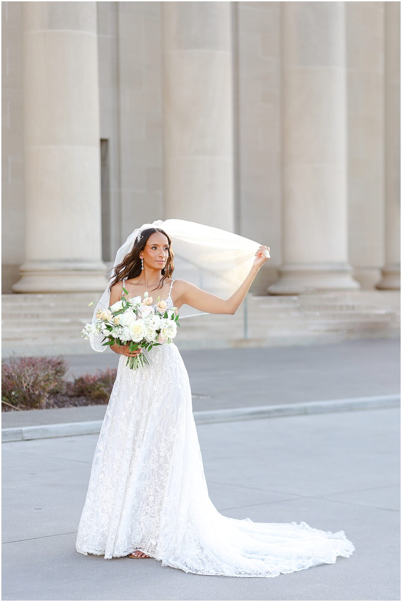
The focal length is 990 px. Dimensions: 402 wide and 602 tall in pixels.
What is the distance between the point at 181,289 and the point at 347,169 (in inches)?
1270

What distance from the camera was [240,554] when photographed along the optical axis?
269 inches

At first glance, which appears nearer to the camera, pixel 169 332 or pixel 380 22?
pixel 169 332

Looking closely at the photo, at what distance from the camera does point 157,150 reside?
34.8 m

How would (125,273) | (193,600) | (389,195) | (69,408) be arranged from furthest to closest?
1. (389,195)
2. (69,408)
3. (125,273)
4. (193,600)

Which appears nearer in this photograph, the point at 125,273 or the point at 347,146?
the point at 125,273

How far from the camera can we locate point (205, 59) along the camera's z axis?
91.9 ft

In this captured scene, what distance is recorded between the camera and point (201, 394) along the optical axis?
15.7 metres

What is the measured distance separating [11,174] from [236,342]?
10478 mm

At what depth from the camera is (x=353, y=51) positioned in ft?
126

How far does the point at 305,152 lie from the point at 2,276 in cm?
1028

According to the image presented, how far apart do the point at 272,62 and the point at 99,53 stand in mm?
7138

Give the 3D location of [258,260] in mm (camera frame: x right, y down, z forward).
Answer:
(423, -299, 7316)

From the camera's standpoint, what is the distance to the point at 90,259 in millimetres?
25969

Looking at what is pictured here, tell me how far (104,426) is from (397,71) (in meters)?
33.0

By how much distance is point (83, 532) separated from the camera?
6.88 m

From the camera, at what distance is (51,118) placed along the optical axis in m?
25.3

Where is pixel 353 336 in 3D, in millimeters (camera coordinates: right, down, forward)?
(4550, 1062, 29516)

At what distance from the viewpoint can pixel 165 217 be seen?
3222 cm

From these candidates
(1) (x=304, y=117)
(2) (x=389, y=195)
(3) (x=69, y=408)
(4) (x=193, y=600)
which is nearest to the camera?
(4) (x=193, y=600)

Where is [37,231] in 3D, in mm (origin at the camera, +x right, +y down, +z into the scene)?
(-4259, -1801, 25781)

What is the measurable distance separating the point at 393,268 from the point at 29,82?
16.8m

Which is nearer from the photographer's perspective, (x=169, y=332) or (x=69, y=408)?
(x=169, y=332)
